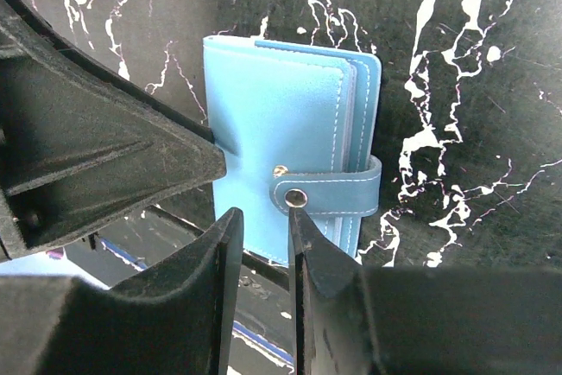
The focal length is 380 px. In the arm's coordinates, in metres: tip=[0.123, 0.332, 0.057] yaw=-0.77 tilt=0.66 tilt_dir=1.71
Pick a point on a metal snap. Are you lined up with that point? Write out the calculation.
Metal snap: pixel (296, 198)
Spot straight below the gripper: (277, 203)
Error right in the image ≈ 0.007 m
Error up in the image ≈ 0.003 m
Image right, in the arm's axes = (cos(yaw), sin(yaw)) = (cos(-0.77), sin(-0.77)) = (0.718, -0.696)
Image up, in the arm's axes = (-sin(yaw), cos(yaw)) = (0.696, 0.718)
Move = error right × image right + error up × image up = 0.007 × (0.718, -0.696) + 0.003 × (0.696, 0.718) = (0.007, -0.003) m
Target = tip + move = (0.123, 0.332) + (0.007, -0.003) = (0.130, 0.329) m
Distance to move = √(0.007² + (-0.003)²) = 0.008 m
Lined up (within 0.02 m)? 0.008 < 0.02, so yes
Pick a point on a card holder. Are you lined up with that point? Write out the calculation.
Card holder: pixel (291, 92)
Spot straight below the gripper: (277, 203)
Error right in the image ≈ -0.001 m
Error up in the image ≈ 0.045 m
Image right, in the arm's axes = (cos(yaw), sin(yaw)) = (cos(-0.77), sin(-0.77)) = (0.718, -0.696)
Image up, in the arm's axes = (-sin(yaw), cos(yaw)) = (0.696, 0.718)
Move = error right × image right + error up × image up = -0.001 × (0.718, -0.696) + 0.045 × (0.696, 0.718) = (0.031, 0.033) m
Target = tip + move = (0.123, 0.332) + (0.031, 0.033) = (0.154, 0.365) m
Distance to move = √(0.031² + 0.033²) = 0.045 m
Lined up (within 0.02 m)? 0.045 ≥ 0.02, so no
